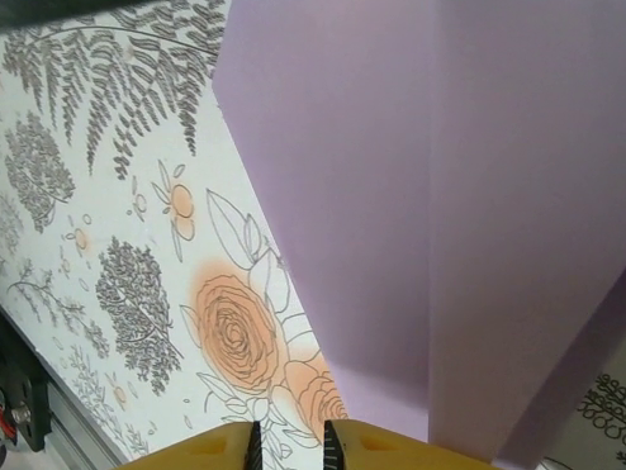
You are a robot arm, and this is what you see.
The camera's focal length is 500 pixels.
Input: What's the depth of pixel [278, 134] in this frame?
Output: I'd estimate 12.0 centimetres.
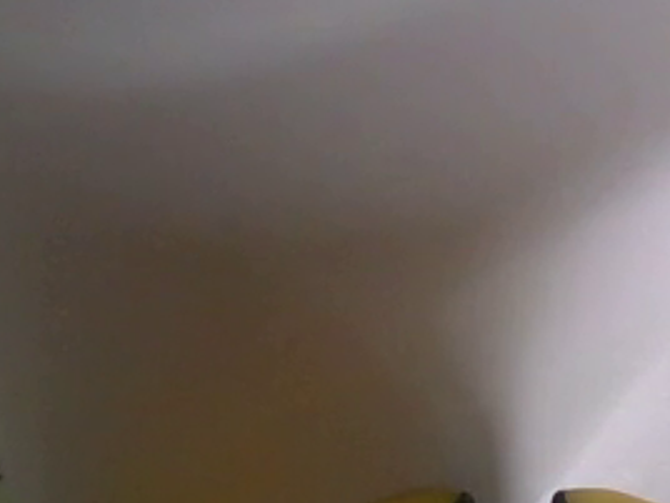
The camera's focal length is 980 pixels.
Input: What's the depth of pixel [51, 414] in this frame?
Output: I'd estimate 7.0 centimetres.
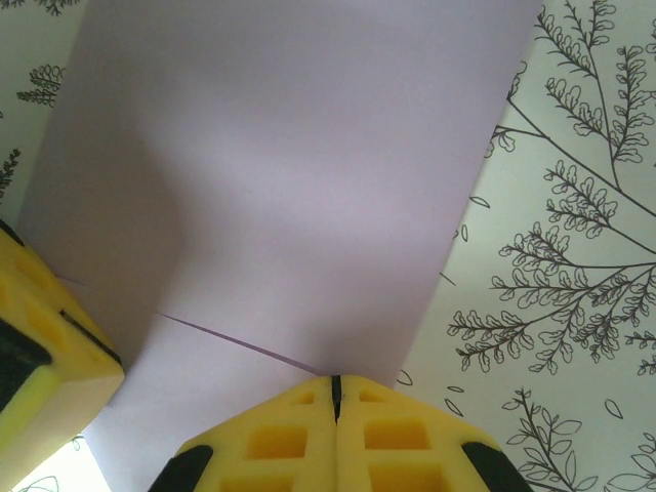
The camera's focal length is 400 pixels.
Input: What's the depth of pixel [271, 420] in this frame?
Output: I'd estimate 7.0 centimetres.
